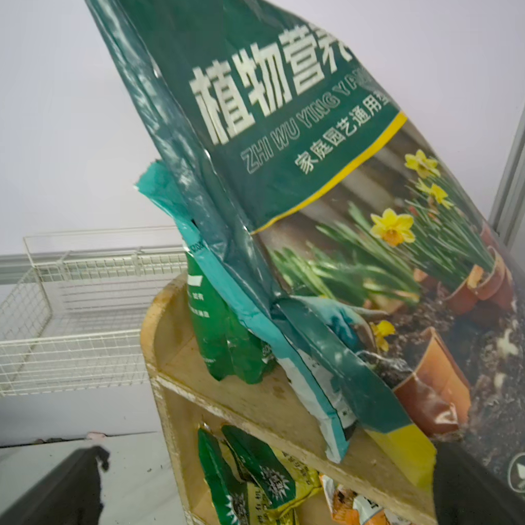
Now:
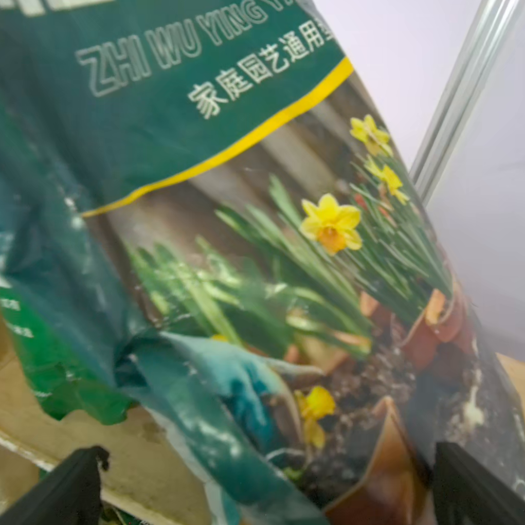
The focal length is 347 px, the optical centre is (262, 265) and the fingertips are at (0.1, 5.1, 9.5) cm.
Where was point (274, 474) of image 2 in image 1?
[360, 363]
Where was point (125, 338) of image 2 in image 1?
[273, 297]
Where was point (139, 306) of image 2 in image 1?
[277, 281]
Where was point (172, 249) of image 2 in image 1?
[292, 250]
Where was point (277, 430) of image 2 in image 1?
[359, 341]
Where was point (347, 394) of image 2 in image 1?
[403, 325]
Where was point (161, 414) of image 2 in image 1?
[294, 337]
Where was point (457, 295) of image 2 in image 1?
[499, 269]
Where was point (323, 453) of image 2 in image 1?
[388, 354]
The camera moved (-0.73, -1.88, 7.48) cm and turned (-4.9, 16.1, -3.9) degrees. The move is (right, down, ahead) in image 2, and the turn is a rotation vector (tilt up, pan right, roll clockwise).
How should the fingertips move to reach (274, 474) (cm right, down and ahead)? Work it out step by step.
Same point in image 1: (360, 363)
Lens distortion: small
Corrected for the turn = (360, 363) rotated by (4.9, -16.1, 3.9) degrees = (254, 331)
Disparity in y = 331 − 474 = -143 px
Pixels from centre = 331 − 265 = 66 px
Depth = (focal length × move down − pixels from centre × move ahead) / disparity = (347 × (-1.88) − 66 × 7.48) / (-143) = (-652.36 − 493.68) / (-143) = -1146.04 / (-143) = 8.0 cm
Right of the camera ≈ 0.3 cm
Down from the camera ≈ 4.5 cm
From the fingertips = (right, down, depth) − fingertips = (0.3, 4.5, 8.0) − (0.1, 5.1, 9.5) = (0.2, -0.6, -1.5) cm
Between the fingers? maybe
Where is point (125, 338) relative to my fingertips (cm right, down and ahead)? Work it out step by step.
Same point in image 1: (273, 297)
Lens distortion: small
Corrected for the turn = (273, 297) rotated by (4.9, -16.1, 3.9) degrees = (173, 265)
Disparity in y = 265 − 338 = -73 px
Pixels from centre = 265 − 265 = 0 px
Depth = (focal length × move down − pixels from centre × move ahead) / disparity = (347 × (-1.88) − 0 × 7.48) / (-73) = (-652.36 − 0) / (-73) = -652.36 / (-73) = 8.9 cm
Right of the camera ≈ -3.5 cm
Down from the camera ≈ 1.7 cm
From the fingertips = (right, down, depth) − fingertips = (-3.5, 1.7, 8.9) − (0.1, 5.1, 9.5) = (-3.6, -3.4, -0.6) cm
Between the fingers? no
